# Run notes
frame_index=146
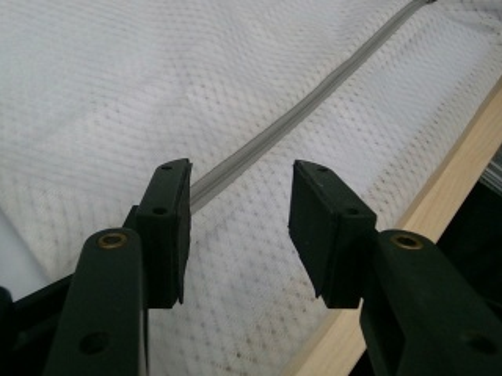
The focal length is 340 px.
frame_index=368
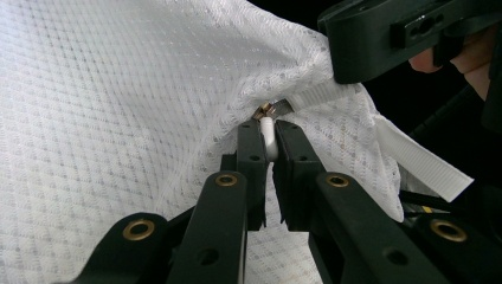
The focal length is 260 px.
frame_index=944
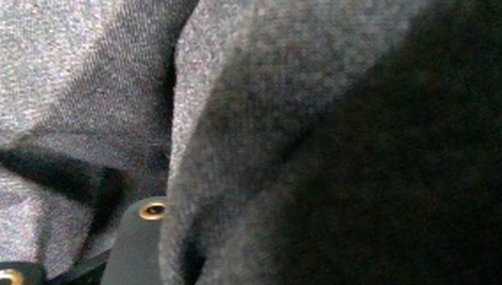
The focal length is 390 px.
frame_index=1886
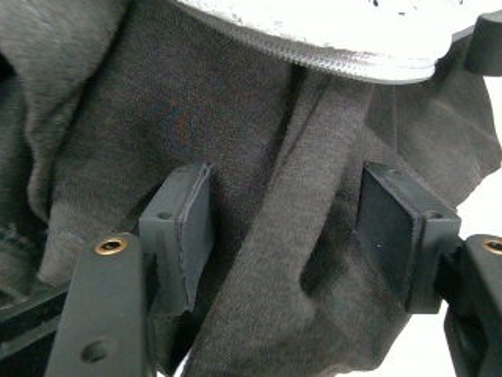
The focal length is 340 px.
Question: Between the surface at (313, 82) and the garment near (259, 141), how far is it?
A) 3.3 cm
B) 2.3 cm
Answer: B

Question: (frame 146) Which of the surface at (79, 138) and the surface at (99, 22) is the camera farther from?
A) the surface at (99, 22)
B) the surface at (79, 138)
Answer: A

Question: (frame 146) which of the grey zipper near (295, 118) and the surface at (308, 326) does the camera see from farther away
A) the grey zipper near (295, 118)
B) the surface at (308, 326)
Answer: A

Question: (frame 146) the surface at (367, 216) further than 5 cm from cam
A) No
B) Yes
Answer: B

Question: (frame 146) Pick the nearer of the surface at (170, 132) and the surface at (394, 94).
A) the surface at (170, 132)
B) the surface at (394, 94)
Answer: A

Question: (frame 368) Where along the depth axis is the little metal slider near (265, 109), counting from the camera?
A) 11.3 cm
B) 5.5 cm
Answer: A

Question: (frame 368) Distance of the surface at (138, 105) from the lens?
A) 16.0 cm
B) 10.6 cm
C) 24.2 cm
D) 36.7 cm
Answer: A

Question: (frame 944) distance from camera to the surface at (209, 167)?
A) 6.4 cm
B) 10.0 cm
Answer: A

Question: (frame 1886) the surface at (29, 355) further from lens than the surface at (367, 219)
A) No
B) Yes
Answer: A

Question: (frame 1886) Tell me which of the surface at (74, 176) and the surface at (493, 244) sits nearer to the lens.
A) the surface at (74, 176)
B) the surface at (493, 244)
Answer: B

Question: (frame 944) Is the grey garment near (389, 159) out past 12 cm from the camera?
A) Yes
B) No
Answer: B

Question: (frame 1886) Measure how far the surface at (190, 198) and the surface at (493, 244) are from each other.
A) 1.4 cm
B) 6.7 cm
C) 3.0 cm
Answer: B

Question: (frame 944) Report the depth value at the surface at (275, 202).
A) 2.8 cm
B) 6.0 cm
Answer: B

